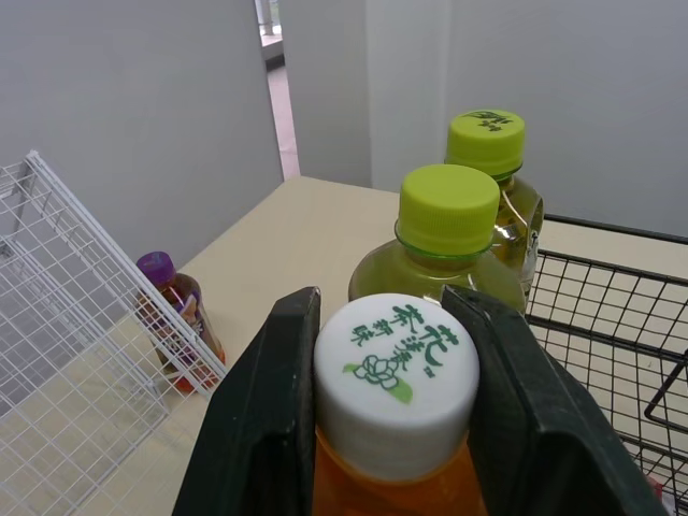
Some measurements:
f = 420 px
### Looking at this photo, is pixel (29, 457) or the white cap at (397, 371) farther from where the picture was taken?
I'd go with pixel (29, 457).

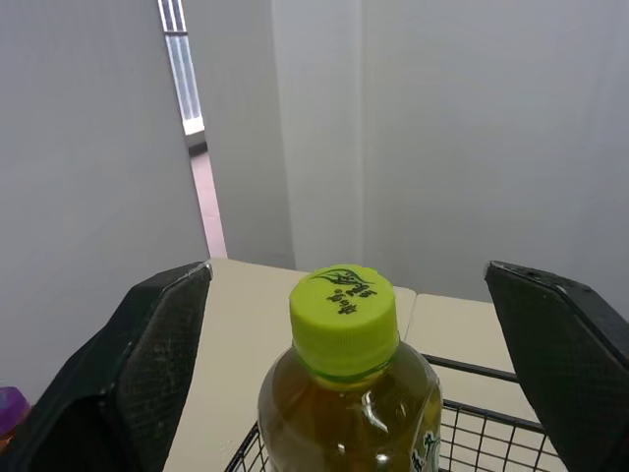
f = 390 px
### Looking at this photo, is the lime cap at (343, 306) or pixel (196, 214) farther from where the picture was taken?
I'd go with pixel (196, 214).

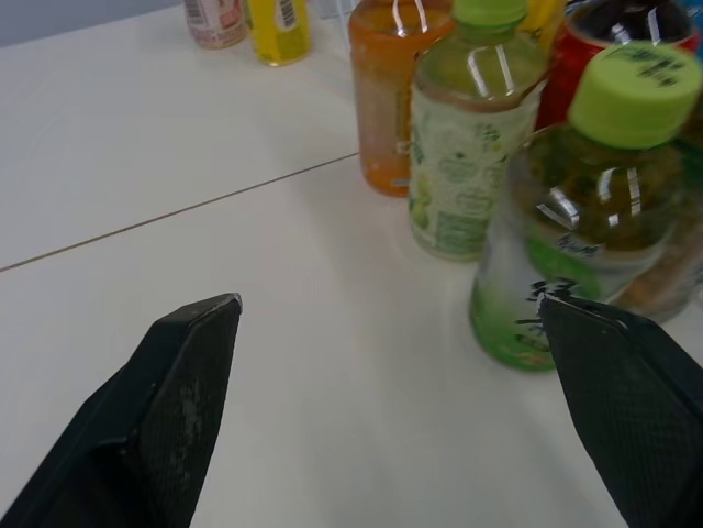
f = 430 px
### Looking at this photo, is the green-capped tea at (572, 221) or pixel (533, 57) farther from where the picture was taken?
I'd go with pixel (533, 57).

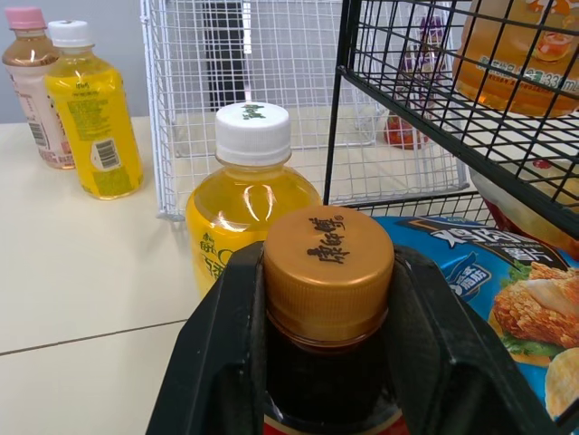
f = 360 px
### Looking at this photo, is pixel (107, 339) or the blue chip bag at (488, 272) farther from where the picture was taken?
I'd go with pixel (107, 339).

